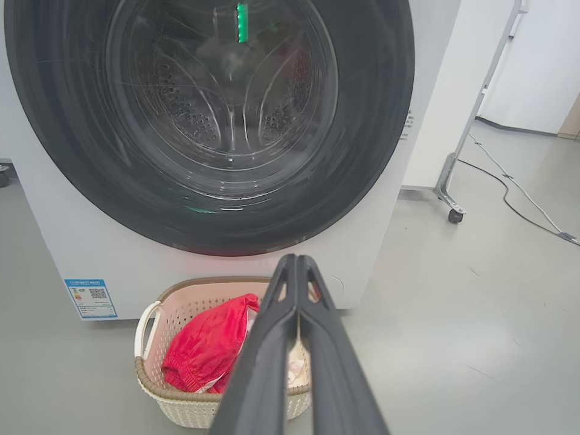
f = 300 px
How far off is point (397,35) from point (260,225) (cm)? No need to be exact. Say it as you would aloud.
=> thirty-one centimetres
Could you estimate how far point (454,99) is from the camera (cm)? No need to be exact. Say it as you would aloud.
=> one hundred six centimetres
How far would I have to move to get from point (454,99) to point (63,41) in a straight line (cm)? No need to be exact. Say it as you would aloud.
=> one hundred fourteen centimetres
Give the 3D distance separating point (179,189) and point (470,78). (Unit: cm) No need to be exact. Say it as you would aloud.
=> one hundred eight centimetres
